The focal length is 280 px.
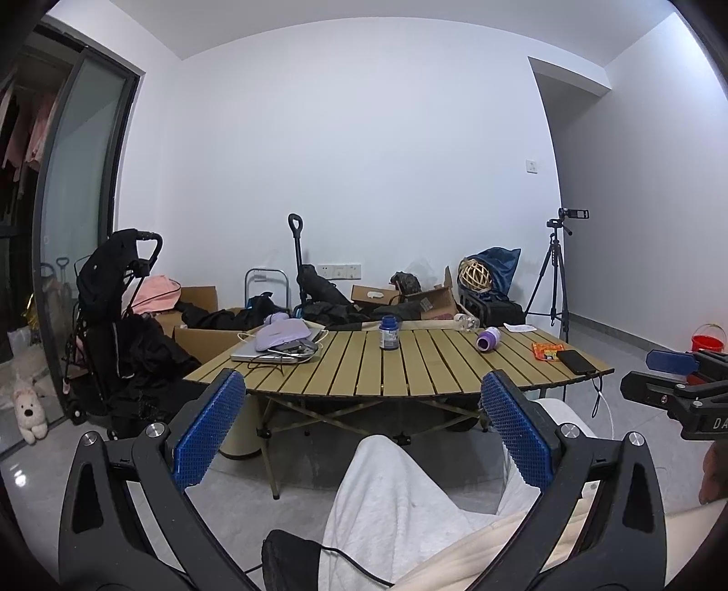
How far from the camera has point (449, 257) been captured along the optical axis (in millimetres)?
1565

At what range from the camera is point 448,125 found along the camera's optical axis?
58.77 inches

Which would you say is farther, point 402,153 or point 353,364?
point 402,153

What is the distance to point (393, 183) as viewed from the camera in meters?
1.55

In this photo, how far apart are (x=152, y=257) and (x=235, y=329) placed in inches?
21.37

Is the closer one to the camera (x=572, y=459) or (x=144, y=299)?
(x=572, y=459)

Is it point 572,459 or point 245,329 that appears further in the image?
point 245,329

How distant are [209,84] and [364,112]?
1.32 m

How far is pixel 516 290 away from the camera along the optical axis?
61.20 inches

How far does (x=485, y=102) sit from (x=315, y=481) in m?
2.30

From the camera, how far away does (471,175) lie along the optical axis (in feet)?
4.97

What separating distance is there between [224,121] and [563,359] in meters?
2.27

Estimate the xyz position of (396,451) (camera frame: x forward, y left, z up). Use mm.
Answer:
(387, -55, -255)

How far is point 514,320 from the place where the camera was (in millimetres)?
1179

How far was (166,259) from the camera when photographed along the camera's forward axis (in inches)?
66.02

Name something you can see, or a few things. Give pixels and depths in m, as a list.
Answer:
- slatted wooden table [365, 378]: 0.655 m
- purple cup [487, 338]: 0.767 m

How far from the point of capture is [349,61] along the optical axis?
4.836 feet

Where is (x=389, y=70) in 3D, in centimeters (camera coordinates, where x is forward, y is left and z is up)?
(147.1, -18.6, 149.6)
